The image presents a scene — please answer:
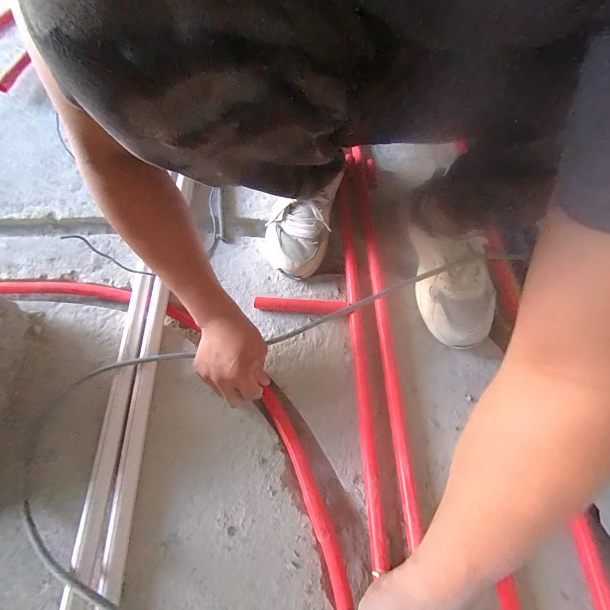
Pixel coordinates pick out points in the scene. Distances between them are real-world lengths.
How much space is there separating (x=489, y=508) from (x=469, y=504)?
0.065 ft

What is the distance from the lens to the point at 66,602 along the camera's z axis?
319 mm

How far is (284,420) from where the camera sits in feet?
1.414

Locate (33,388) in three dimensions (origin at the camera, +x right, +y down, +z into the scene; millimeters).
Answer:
(-418, 128, 447)

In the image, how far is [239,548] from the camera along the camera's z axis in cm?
37.1

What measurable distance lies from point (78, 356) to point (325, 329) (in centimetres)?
40.0

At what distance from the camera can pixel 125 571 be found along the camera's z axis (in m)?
0.354

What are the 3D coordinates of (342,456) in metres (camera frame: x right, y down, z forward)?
(0.053, 0.213, 0.415)

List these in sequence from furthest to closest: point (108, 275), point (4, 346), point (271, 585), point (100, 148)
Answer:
point (108, 275), point (4, 346), point (271, 585), point (100, 148)

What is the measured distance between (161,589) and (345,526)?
23.6 centimetres

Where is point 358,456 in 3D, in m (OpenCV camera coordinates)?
(0.074, 0.212, 0.415)

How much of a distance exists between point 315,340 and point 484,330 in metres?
0.253

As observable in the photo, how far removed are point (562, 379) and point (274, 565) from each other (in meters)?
0.382

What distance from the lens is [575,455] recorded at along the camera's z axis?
0.184m

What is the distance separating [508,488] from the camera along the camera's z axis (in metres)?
0.217

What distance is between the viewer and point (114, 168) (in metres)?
0.313

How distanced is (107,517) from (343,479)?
0.987 feet

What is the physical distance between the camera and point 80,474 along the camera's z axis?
39.8 centimetres

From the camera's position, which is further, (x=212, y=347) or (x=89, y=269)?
(x=89, y=269)

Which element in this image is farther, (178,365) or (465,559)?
(178,365)

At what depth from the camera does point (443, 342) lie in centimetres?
46.9

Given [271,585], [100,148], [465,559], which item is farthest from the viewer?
[271,585]

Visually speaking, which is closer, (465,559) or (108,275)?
(465,559)
